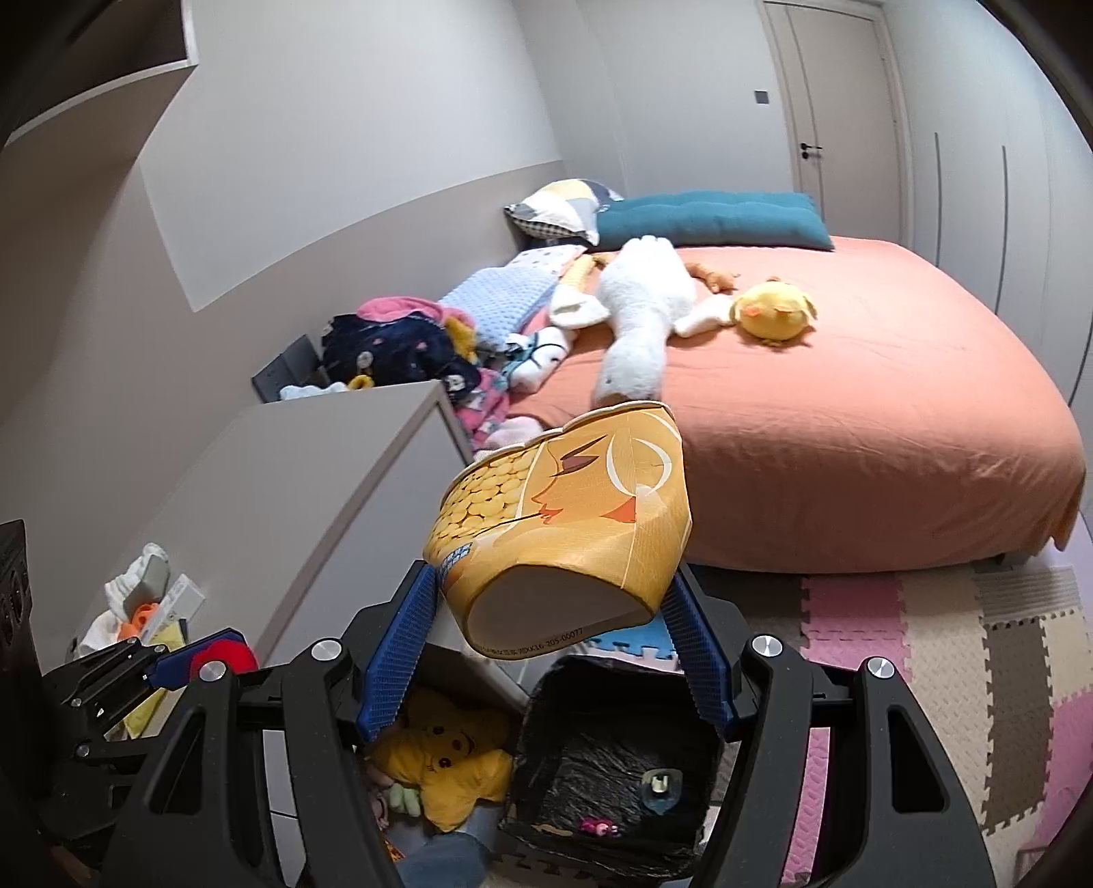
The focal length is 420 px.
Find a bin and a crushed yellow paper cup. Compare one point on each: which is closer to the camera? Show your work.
Bin: pixel (609, 772), depth ≈ 67.2 cm
Crushed yellow paper cup: pixel (568, 526), depth ≈ 10.5 cm
Compare the depths: 10.5 < 67.2
Closer to the camera: crushed yellow paper cup
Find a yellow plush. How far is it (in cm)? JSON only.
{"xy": [445, 766], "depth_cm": 68.0}
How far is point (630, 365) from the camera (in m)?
0.776
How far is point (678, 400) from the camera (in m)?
0.805
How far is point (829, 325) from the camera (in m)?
0.898
